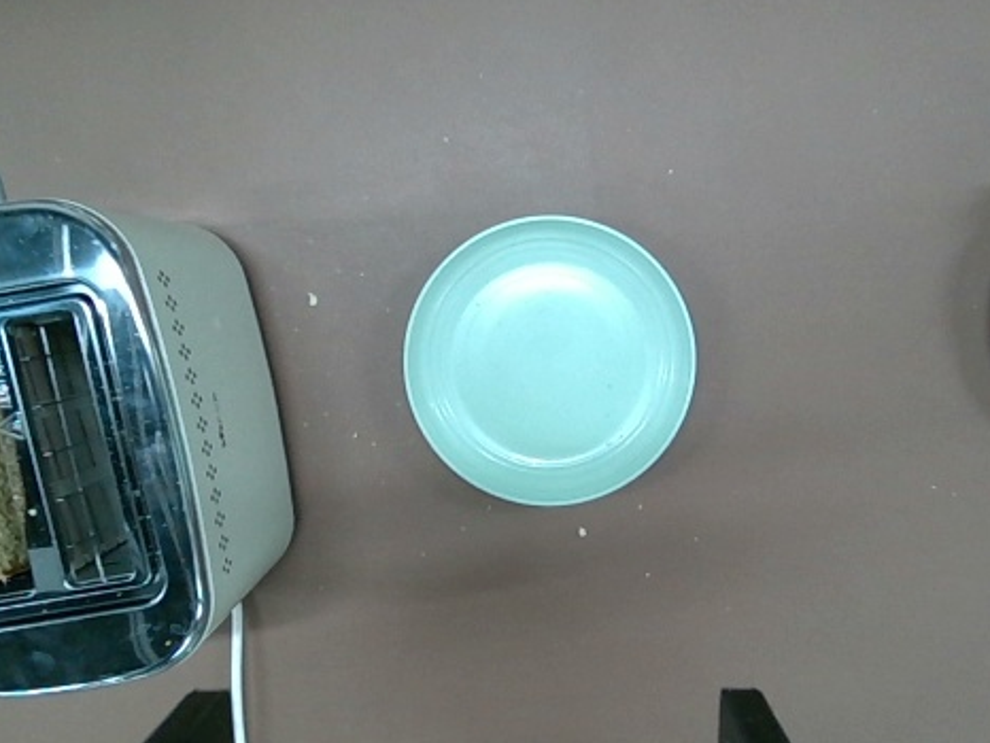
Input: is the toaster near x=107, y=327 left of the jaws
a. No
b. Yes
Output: b.
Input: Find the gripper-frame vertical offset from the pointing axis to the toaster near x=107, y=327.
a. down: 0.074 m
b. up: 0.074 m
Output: b.
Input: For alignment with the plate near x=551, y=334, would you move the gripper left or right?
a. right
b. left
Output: a.
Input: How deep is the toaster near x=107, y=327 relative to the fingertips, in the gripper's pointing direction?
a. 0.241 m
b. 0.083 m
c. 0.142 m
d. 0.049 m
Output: a.
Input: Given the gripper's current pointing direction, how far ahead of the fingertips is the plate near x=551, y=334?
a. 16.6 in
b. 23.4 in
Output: a.
